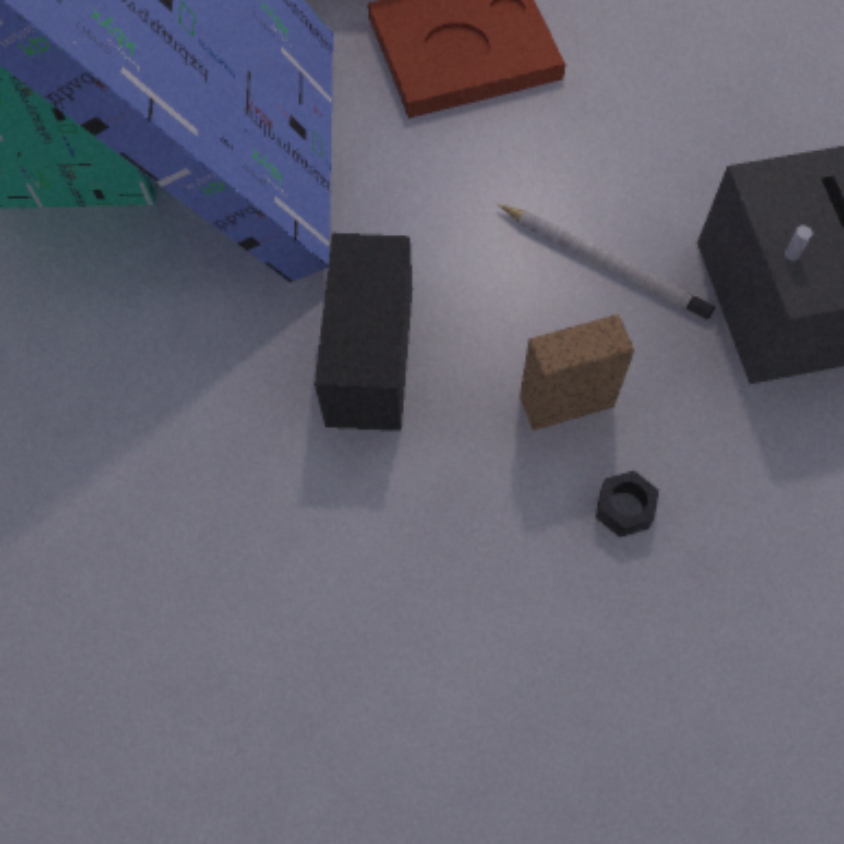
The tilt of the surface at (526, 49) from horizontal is 0°.
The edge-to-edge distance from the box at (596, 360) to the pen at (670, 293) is 6 centimeters.
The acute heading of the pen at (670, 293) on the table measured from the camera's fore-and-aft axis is 55°.
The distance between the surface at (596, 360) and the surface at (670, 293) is 10 centimeters.
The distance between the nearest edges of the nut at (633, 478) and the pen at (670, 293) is 10 centimeters.
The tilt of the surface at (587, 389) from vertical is 0°.
